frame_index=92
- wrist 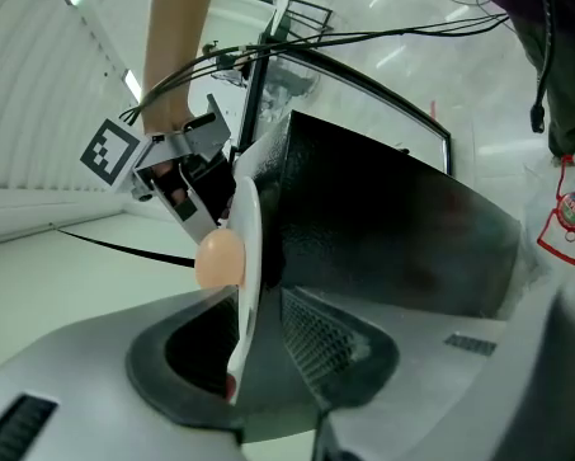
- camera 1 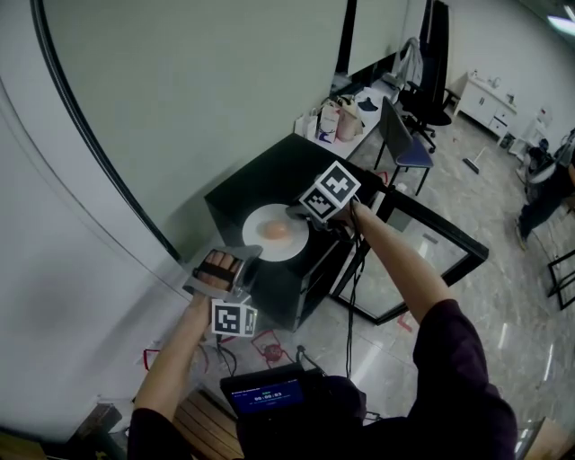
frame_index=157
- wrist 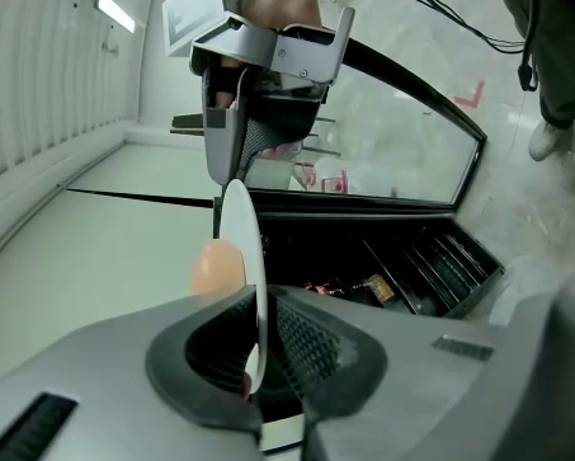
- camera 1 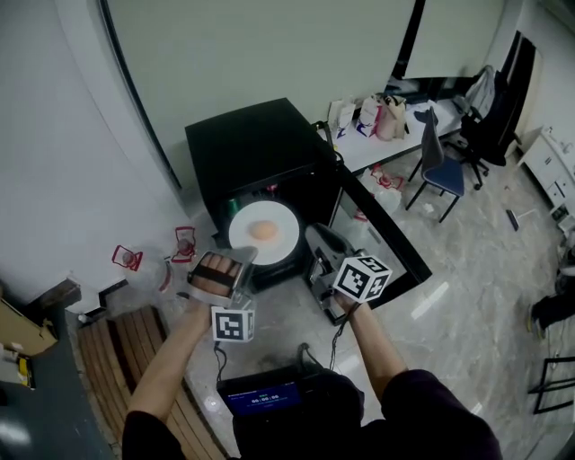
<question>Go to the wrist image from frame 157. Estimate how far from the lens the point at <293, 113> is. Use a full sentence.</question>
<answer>Along the camera's viewing axis, the point at <293, 113> is 0.16 m out.</answer>
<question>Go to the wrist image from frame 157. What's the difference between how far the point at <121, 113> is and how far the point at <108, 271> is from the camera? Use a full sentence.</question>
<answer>The distance from the camera to the point at <121, 113> minus the distance to the point at <108, 271> comes out to 1.51 m.</answer>
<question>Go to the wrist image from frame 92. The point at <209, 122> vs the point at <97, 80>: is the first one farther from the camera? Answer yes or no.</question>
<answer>No.</answer>
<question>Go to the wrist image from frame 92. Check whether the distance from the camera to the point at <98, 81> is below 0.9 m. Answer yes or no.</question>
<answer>No.</answer>
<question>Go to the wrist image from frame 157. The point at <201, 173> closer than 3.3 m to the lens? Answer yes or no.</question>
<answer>Yes.</answer>
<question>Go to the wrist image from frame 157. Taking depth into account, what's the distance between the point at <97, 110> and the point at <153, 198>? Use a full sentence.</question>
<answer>Going straight from the point at <97, 110> to the point at <153, 198> covers 2.11 m.</answer>
